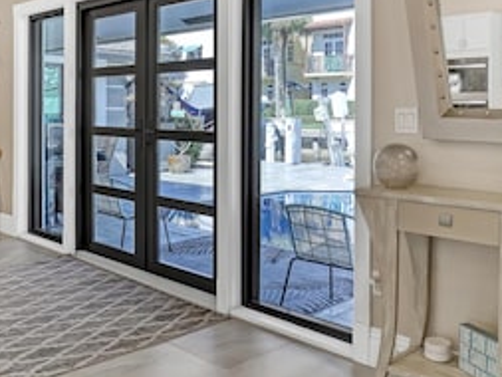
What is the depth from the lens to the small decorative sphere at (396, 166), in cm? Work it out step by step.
Edges: (396, 142), (396, 189)
Actual size across the view ≈ 19.5 cm
Apparent size = 189 − 142 = 47 px
Focal length ≈ 630 px
Depth = focal length × actual size ÷ apparent size = 630 × 19.5 ÷ 47 = 261.4 cm
